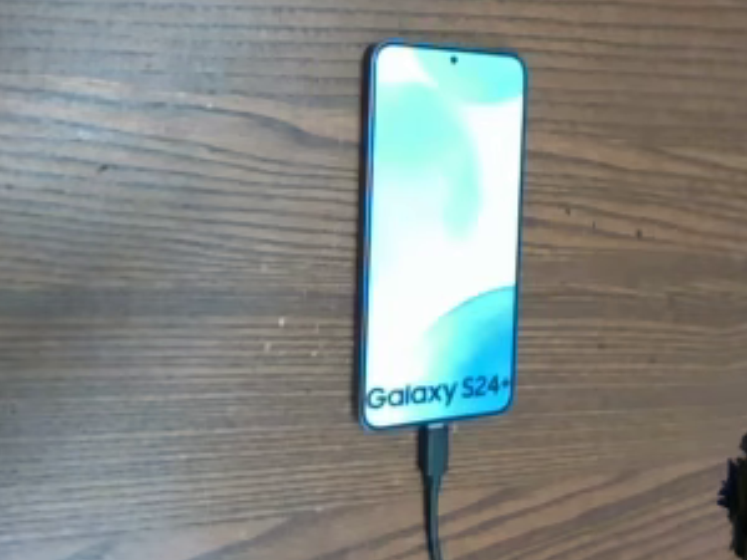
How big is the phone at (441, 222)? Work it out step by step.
True size ≈ 15.6 cm
Opposite edges: (435, 421), (447, 48)
Size in pixels = √((447 - 435)² + (421 - 48)²) = 373 px
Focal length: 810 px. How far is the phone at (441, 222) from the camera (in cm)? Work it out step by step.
Depth = focal length × true size / size in pixels = 810 × 15.6 / 373 = 33.9 cm
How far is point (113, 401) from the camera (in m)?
0.290
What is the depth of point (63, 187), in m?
0.279
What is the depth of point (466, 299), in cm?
34.6
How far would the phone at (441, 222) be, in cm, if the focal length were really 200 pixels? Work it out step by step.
Depth = focal length × true size / size in pixels = 200 × 15.6 / 373 = 8.4 cm
